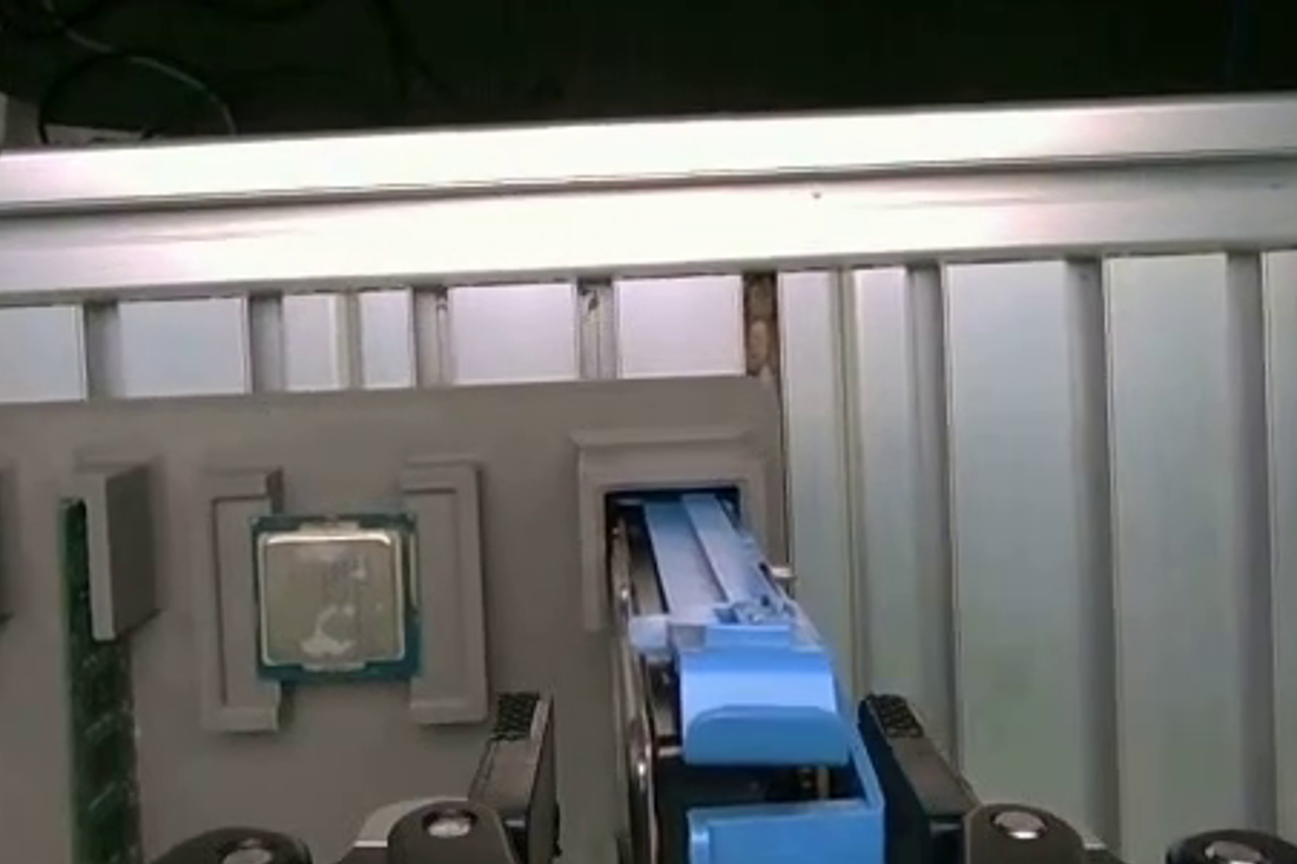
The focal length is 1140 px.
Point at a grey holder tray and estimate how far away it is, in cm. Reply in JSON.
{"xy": [156, 432], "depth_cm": 26.0}
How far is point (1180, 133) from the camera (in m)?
0.272
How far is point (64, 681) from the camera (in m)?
0.239
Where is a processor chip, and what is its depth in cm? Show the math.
Location: (331, 598)
Opposite edges: (333, 518), (339, 679)
Apparent span = sqrt((339 - 333)^2 + (679 - 518)^2) = 161 px
Actual span: about 3.6 cm
Distance = focal length * actual span / apparent span = 1140 * 3.6 / 161 = 25.5 cm
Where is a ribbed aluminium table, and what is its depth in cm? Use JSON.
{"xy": [1157, 463], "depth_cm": 27.4}
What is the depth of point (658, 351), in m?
0.271
